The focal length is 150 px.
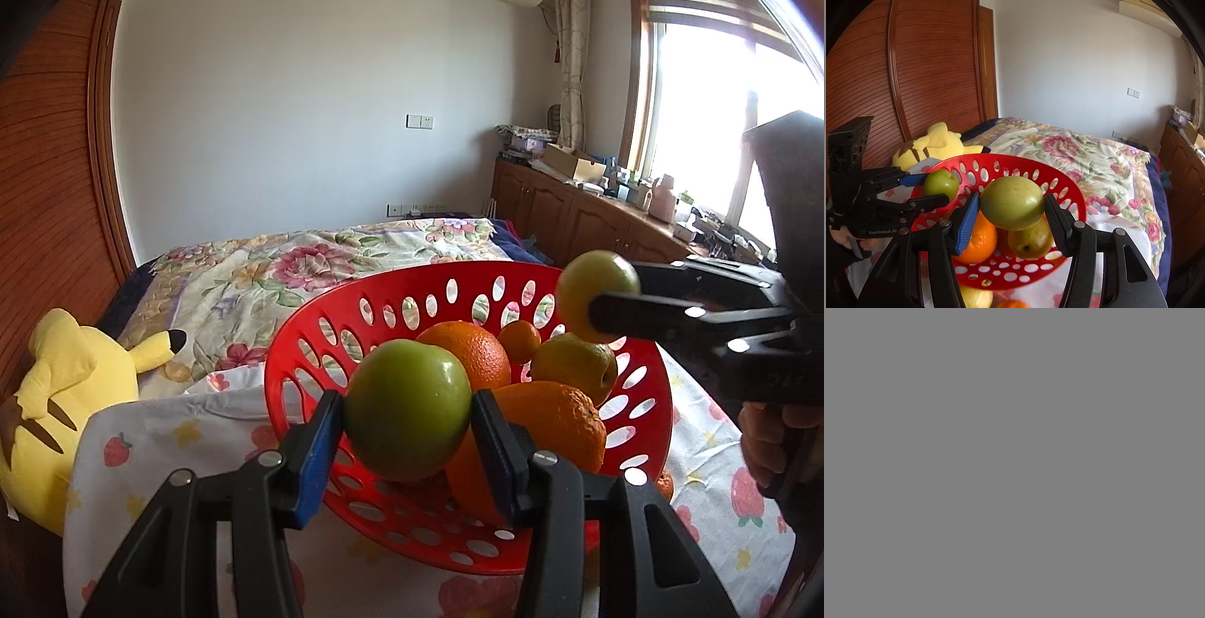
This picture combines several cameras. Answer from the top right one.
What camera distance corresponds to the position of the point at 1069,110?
174.0 centimetres

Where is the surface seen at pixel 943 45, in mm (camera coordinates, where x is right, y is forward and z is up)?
(-451, 672, 733)

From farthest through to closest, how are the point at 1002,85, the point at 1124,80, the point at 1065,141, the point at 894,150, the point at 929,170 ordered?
the point at 1002,85, the point at 1124,80, the point at 1065,141, the point at 894,150, the point at 929,170

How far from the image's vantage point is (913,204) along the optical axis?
0.126 m

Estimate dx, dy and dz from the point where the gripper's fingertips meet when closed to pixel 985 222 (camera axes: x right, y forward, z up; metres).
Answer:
(-0.031, 0.023, -0.039)

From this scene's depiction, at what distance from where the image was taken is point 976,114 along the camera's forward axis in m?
1.187

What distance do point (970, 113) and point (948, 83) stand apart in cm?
33.1

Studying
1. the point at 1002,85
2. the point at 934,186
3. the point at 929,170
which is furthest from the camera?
the point at 1002,85

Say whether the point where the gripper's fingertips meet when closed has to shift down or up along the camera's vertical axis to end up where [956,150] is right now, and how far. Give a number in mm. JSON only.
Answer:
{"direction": "up", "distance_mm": 69}

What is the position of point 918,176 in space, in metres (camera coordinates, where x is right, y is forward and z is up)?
(-0.136, 0.180, -0.028)

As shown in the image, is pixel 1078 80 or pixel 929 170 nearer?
pixel 929 170

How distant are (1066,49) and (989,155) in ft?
5.915

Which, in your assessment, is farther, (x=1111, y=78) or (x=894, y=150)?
(x=1111, y=78)

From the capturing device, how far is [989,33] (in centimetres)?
151.4

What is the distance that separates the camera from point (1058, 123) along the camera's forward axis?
1.927 meters

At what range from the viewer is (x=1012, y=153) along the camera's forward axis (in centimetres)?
92.3

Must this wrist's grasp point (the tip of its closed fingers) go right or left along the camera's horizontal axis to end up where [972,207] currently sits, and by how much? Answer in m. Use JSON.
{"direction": "left", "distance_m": 0.029}

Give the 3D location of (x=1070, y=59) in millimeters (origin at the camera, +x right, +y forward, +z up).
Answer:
(710, 1369, 1181)

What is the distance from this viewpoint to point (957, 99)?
0.967m

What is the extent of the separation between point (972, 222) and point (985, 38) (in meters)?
2.218

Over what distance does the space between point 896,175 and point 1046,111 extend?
198.6 centimetres

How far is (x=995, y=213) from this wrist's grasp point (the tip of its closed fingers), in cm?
2.9

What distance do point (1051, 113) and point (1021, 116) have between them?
1.571ft

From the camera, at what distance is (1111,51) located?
1.031 m

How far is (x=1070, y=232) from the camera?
69 mm

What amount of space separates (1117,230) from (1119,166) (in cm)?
95.0

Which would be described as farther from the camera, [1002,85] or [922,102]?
[1002,85]
